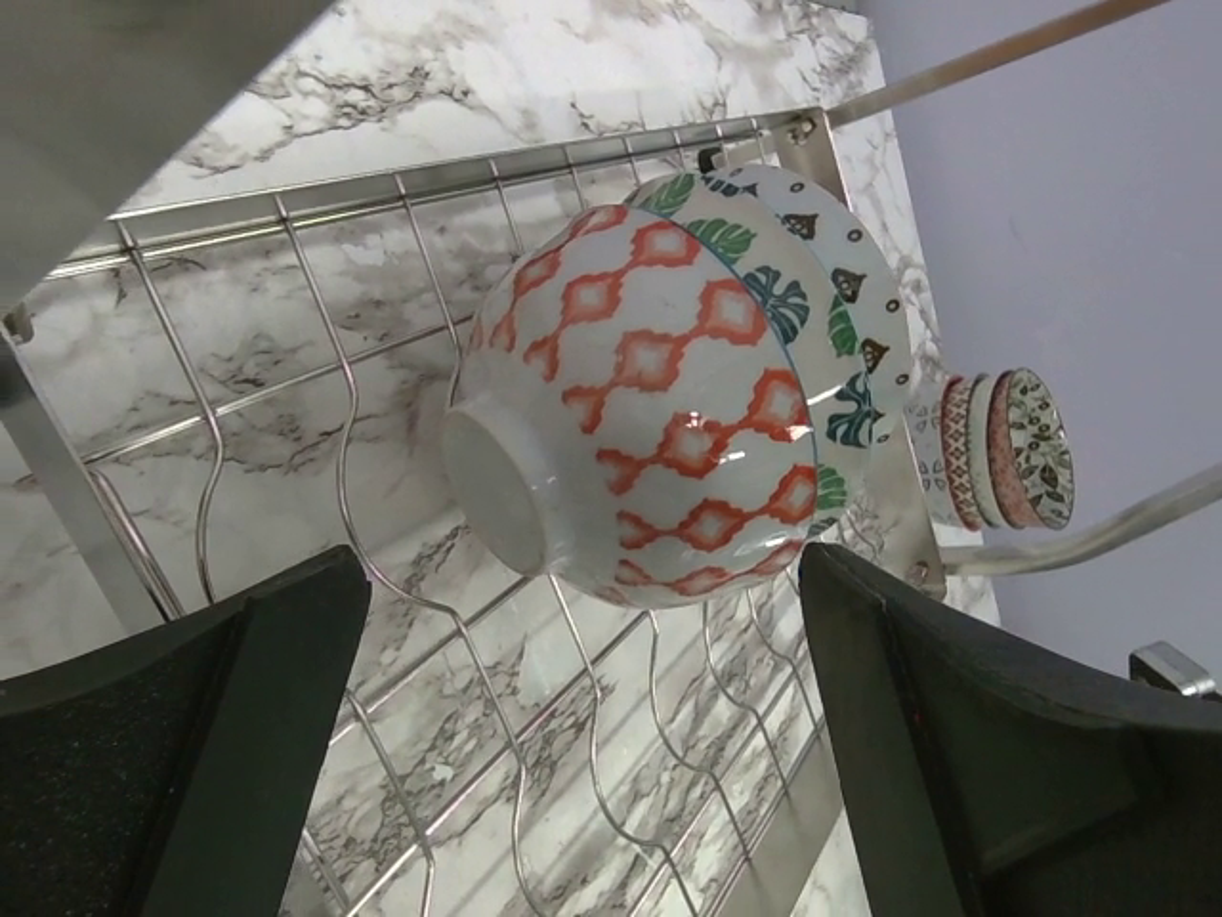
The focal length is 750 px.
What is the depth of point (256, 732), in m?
0.104
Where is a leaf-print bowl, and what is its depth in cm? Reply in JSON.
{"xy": [739, 230], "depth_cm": 18.7}
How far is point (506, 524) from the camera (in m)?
0.195
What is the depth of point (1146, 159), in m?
0.613
